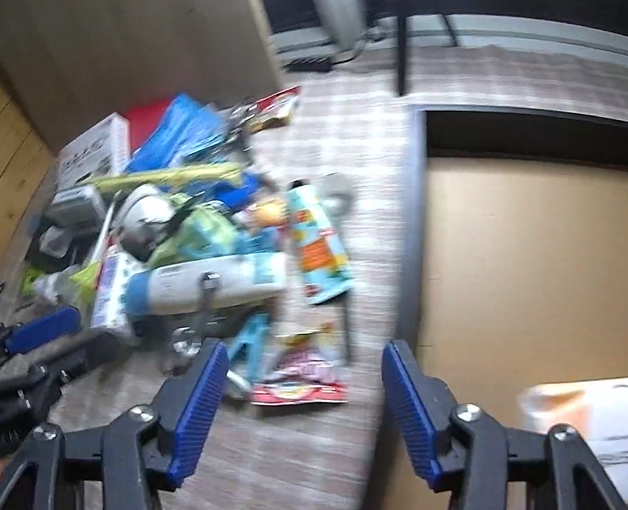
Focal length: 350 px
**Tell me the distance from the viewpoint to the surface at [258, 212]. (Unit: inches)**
12.2 inches.

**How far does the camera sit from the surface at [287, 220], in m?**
0.311 meters.

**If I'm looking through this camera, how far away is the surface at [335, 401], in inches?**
9.1 inches.

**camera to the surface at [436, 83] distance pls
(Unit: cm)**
37.8 centimeters.

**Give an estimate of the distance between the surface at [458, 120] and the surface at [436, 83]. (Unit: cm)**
13.4 centimeters.

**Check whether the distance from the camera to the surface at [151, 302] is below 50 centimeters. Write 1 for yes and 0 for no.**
1

